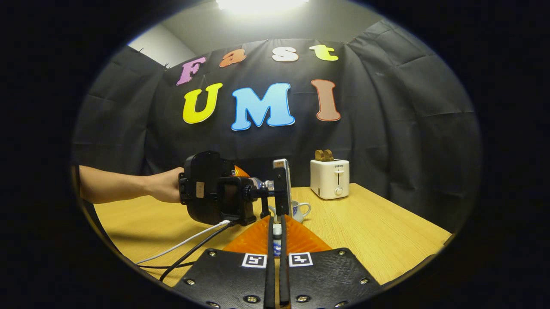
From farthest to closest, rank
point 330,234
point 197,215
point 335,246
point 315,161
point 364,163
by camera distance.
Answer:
point 364,163
point 315,161
point 330,234
point 335,246
point 197,215

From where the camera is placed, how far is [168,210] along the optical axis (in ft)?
1.268

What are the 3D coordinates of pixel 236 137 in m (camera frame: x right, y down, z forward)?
(-0.217, -0.132, 0.740)

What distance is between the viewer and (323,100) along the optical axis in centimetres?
72.5

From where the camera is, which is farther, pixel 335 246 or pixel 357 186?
pixel 357 186

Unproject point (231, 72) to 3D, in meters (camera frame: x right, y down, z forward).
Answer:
(-0.309, -0.683, 0.753)

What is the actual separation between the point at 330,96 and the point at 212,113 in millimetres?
733

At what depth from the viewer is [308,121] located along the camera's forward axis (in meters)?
0.726

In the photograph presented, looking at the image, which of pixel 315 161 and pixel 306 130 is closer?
pixel 315 161

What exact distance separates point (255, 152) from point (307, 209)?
1.454ft

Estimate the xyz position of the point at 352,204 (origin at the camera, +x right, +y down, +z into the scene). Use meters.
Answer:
(0.282, 0.195, 0.423)

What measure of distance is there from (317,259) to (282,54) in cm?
117.8

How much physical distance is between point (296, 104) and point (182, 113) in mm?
761

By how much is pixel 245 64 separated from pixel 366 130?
3.159 feet

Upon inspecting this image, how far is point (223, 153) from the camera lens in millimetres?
750

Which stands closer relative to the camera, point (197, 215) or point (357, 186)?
point (197, 215)

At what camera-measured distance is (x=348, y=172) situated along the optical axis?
492 millimetres

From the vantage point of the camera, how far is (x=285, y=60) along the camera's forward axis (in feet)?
2.448

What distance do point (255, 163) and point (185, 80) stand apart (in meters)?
0.988

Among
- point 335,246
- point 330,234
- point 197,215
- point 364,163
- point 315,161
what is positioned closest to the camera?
point 197,215

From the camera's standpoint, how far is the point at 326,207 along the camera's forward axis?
441 mm

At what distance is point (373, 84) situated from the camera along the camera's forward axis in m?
0.599

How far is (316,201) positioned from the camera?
513mm
